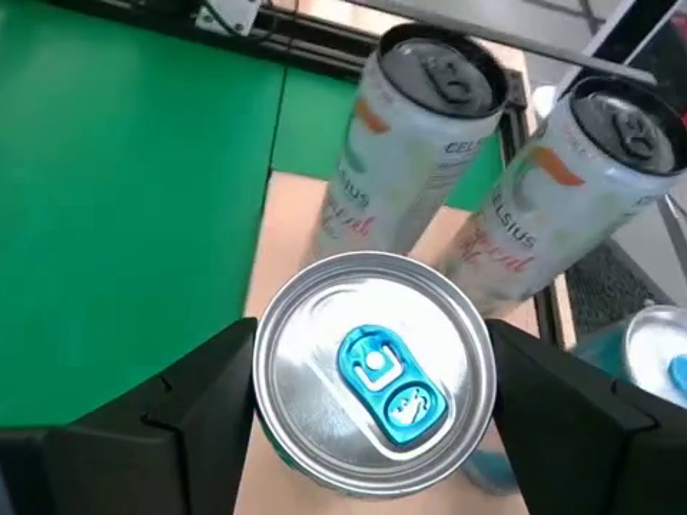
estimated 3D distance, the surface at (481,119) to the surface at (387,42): 5 centimeters.
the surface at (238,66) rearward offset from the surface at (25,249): 15 centimeters.
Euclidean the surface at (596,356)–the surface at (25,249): 34 centimeters.
